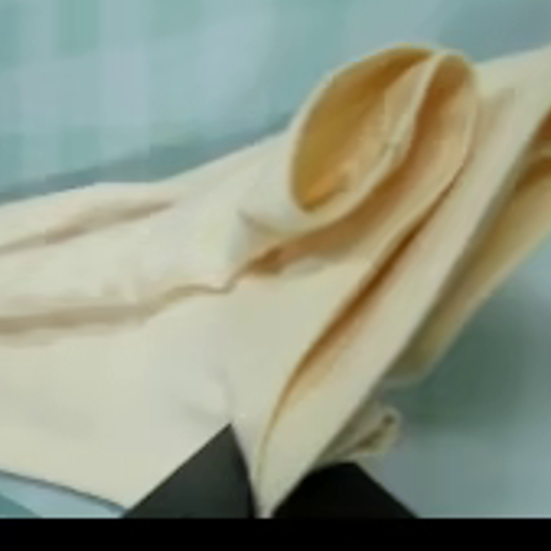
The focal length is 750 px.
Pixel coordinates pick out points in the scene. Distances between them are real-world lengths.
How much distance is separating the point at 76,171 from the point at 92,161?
1.7cm

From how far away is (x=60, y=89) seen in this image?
40.2 centimetres

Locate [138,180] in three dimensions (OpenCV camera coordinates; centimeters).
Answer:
(-6.8, -4.7, 36.9)

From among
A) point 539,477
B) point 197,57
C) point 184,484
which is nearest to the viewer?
point 184,484

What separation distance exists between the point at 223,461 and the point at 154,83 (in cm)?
23.6

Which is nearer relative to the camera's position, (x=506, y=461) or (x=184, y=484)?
(x=184, y=484)

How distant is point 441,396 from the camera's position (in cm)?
26.6

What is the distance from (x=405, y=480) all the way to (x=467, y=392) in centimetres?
4.5

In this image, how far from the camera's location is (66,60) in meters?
0.39

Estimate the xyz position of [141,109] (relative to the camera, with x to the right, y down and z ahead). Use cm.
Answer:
(-6.4, -8.0, 35.7)

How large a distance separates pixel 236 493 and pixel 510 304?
139 mm

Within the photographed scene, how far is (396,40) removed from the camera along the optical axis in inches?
10.25

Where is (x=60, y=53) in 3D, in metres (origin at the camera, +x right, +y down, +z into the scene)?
(-0.115, -0.118, 0.397)

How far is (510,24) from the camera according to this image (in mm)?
232

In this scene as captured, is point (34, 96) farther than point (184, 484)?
Yes

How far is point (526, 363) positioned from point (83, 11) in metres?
0.28

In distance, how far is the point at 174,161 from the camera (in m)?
0.35

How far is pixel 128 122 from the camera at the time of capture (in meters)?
0.37

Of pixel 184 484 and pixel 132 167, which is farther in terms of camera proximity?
pixel 132 167

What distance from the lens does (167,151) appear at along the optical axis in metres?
0.35

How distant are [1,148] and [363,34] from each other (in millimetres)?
276

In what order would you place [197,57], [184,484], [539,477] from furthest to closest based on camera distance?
1. [197,57]
2. [539,477]
3. [184,484]

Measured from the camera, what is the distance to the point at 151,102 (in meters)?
0.35
